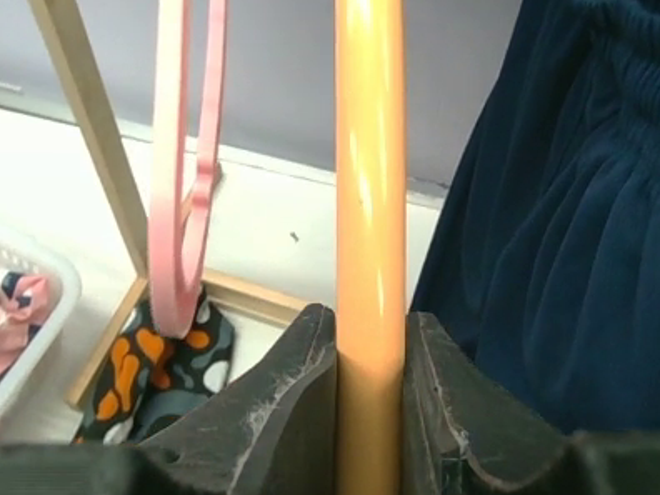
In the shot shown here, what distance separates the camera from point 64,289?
22.23 inches

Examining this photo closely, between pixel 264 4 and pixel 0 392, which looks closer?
pixel 0 392

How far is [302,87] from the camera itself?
0.69 m

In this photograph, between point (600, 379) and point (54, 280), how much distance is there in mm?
478

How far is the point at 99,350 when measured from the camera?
24.71 inches

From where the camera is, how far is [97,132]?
1.634 feet

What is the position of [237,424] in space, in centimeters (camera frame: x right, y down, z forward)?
(-1.0, 2.0, 8.2)

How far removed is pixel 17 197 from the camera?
73.1cm

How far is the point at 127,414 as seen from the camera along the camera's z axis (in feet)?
1.88

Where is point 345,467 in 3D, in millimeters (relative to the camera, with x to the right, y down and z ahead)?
(3, 33, 110)

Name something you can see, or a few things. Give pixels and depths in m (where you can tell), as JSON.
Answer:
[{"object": "orange hanger", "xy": [367, 164]}, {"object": "navy shorts", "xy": [614, 197], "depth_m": 0.205}]

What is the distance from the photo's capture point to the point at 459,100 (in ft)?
2.13

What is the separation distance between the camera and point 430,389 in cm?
9.4

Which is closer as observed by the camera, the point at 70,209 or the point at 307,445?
the point at 307,445

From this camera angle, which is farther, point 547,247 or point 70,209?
point 70,209

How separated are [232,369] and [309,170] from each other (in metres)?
0.23

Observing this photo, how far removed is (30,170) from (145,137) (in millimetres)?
119

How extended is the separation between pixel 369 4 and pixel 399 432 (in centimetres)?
6.6
